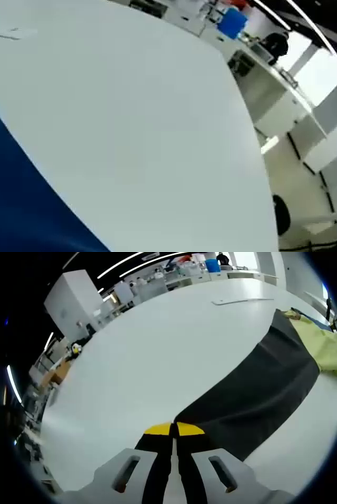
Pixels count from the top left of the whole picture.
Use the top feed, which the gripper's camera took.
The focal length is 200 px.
Compute the depth of the white table at (123, 114) in camera coordinates.
about 211mm

Between point (243, 93) and the white table at (123, 114), what's the distance?
about 3167mm

Compute the depth of point (184, 45) in camera coordinates.
about 565mm

